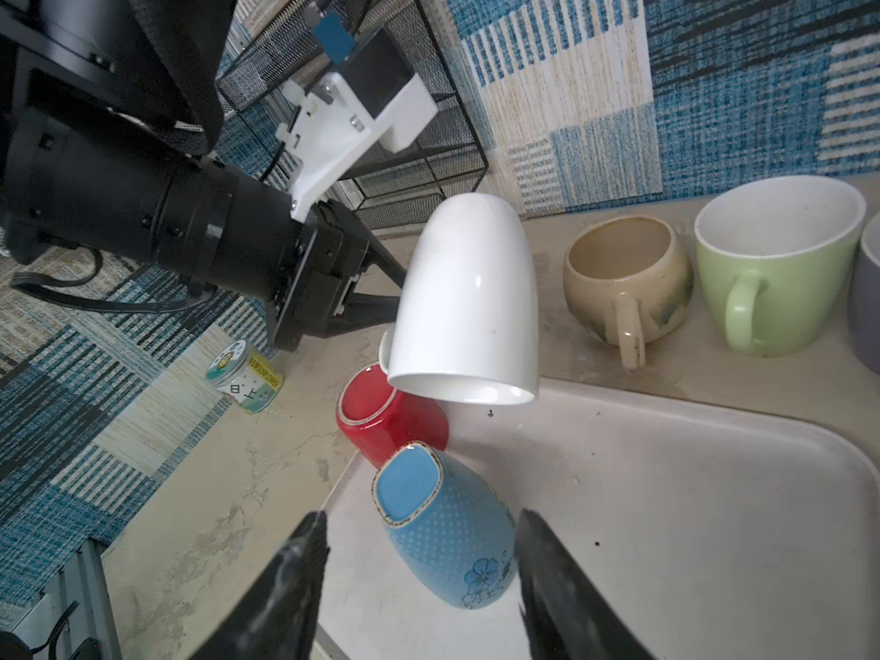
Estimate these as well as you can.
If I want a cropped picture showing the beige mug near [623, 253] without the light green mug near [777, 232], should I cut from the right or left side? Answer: Right
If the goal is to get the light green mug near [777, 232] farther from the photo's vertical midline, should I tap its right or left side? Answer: Left
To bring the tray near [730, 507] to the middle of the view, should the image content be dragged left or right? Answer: Left
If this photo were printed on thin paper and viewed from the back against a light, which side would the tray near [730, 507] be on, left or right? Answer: Left
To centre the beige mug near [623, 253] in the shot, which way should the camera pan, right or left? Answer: Right
